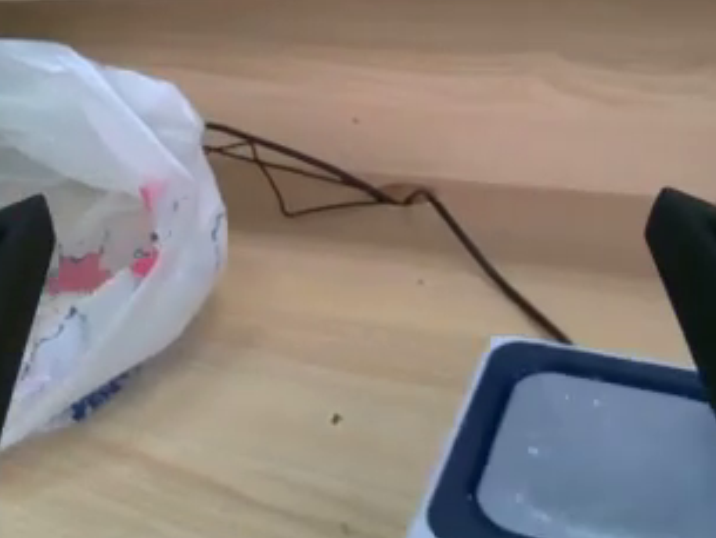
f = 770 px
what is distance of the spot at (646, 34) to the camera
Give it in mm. 544mm
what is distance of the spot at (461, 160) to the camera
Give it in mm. 634mm
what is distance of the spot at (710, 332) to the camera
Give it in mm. 114mm
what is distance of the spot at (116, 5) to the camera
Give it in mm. 653mm
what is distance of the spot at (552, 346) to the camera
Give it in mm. 287mm
